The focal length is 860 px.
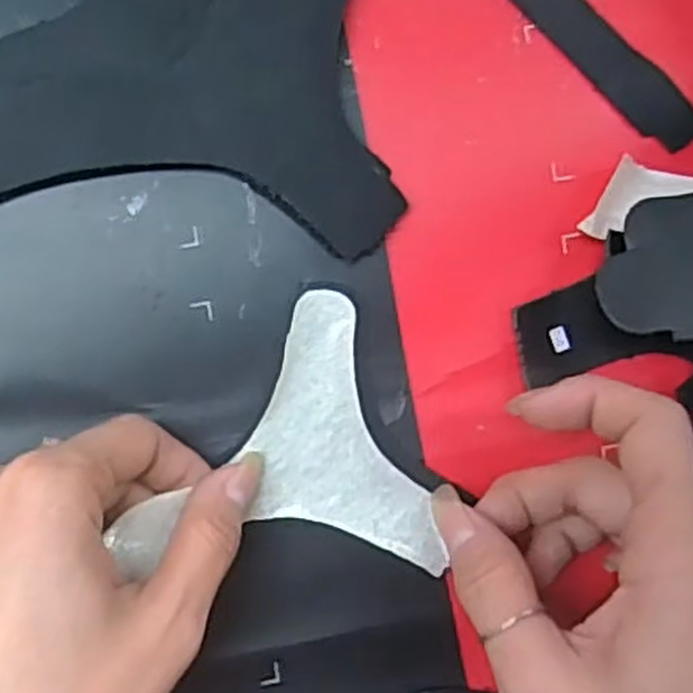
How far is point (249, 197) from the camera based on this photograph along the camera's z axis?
0.894 feet

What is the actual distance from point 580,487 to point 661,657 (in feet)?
0.195

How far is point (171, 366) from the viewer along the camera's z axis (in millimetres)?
273

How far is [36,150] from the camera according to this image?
25.7cm

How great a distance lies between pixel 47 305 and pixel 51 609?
100 mm

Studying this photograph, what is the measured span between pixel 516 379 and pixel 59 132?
16.5cm

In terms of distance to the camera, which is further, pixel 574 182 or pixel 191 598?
pixel 574 182

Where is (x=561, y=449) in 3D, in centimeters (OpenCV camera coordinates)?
(6.9, 3.3, 28.4)

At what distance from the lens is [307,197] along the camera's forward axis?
26.5 cm

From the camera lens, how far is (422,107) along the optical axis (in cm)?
27.8

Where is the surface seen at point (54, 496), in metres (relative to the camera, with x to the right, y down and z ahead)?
(-0.073, 0.037, 0.210)

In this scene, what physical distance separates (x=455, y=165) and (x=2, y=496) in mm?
170

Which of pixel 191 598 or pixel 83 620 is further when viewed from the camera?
pixel 191 598

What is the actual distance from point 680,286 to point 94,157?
184 mm

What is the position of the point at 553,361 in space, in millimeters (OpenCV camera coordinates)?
(68, 5, 286)

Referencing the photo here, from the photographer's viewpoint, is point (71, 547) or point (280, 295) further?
point (280, 295)

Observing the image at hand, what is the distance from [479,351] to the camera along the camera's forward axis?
0.932ft

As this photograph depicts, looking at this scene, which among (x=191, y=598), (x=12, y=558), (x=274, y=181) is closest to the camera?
(x=12, y=558)

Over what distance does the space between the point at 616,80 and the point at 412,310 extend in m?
0.103

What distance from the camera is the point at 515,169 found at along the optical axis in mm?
284

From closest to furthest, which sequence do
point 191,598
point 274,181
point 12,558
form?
point 12,558
point 191,598
point 274,181

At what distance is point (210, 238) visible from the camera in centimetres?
27.1

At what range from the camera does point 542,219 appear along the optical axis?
0.937 feet
